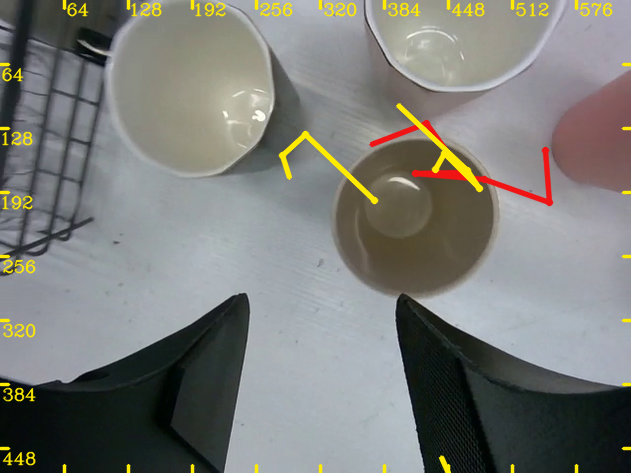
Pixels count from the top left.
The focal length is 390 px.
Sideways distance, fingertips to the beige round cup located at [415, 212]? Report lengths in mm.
68 to the right

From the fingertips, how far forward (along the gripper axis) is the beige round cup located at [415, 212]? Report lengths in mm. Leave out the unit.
115

